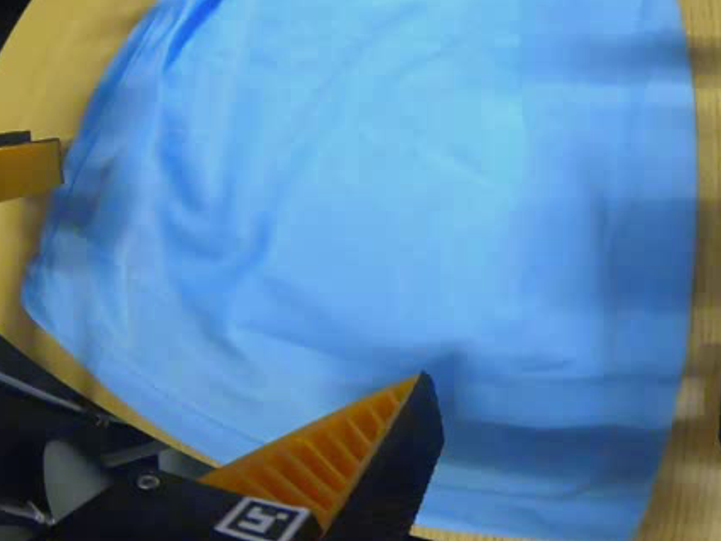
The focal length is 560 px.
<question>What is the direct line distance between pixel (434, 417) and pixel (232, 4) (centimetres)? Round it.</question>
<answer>27 centimetres</answer>
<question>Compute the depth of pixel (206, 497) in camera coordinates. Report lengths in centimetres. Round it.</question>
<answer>10 centimetres</answer>
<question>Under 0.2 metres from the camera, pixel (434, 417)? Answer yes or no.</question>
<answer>yes</answer>
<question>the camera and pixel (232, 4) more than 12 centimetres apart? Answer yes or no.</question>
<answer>yes</answer>
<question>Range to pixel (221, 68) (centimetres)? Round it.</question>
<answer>27 centimetres</answer>
